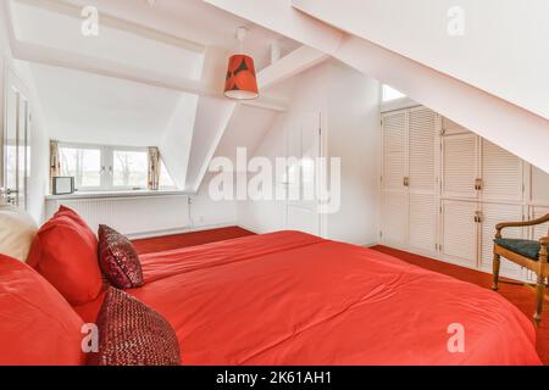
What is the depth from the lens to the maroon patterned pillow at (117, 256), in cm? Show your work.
Edge pixels: (105, 224), (122, 289)
Real size parallel to the image plane ≈ 32.8 cm
Apparent size = √((122 − 105)² + (289 − 224)²) = 67 px
Focal length ≈ 280 px
Depth = focal length × real size / apparent size = 280 × 32.8 / 67 = 137.1 cm
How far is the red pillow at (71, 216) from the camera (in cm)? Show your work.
Edge pixels: (52, 215), (92, 230)
Real size parallel to the image plane ≈ 23.7 cm
Apparent size = √((92 − 52)² + (230 − 215)²) = 43 px
Depth = focal length × real size / apparent size = 280 × 23.7 / 43 = 154.3 cm
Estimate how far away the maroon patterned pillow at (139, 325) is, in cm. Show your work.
Edge pixels: (87, 357), (180, 356)
Real size parallel to the image plane ≈ 24.8 cm
Apparent size = √((180 − 87)² + (357 − 356)²) = 93 px
Depth = focal length × real size / apparent size = 280 × 24.8 / 93 = 74.7 cm
